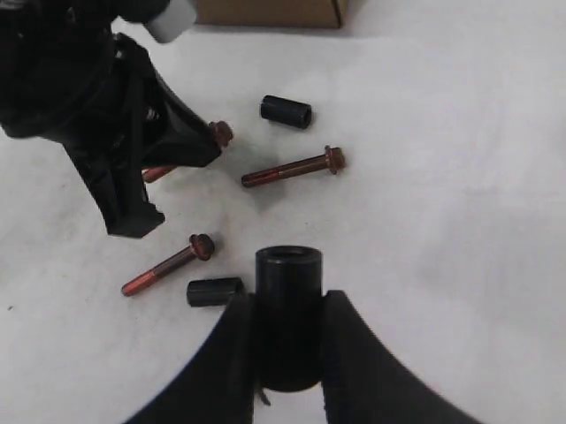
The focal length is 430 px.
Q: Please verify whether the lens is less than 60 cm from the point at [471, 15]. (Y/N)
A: Y
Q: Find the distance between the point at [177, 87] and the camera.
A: Maybe 34.2 cm.
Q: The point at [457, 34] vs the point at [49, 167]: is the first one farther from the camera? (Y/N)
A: N
